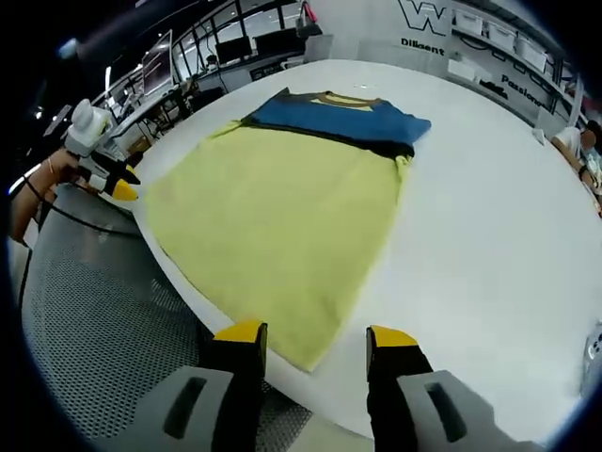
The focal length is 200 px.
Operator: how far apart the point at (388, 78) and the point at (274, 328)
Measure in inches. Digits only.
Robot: 29.4
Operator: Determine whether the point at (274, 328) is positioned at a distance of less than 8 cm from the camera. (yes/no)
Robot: no
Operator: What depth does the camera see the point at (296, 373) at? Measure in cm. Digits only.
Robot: 11.4
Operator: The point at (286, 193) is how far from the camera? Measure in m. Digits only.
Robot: 0.204
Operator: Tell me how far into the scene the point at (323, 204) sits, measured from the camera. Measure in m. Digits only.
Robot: 0.190
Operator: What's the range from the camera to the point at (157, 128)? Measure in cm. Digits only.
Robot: 272.6
